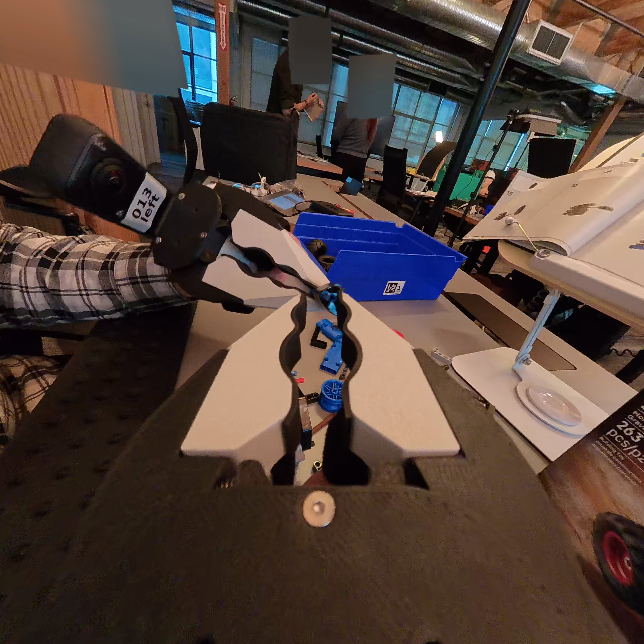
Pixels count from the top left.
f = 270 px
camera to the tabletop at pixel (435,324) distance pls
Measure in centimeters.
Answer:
49.7 centimeters
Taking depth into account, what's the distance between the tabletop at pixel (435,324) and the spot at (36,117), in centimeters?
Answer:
76.5 centimeters
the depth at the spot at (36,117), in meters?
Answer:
0.448 meters
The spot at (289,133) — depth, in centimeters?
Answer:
100.3 centimeters
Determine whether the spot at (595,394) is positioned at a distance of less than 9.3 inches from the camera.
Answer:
No
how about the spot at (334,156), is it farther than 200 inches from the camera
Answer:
No
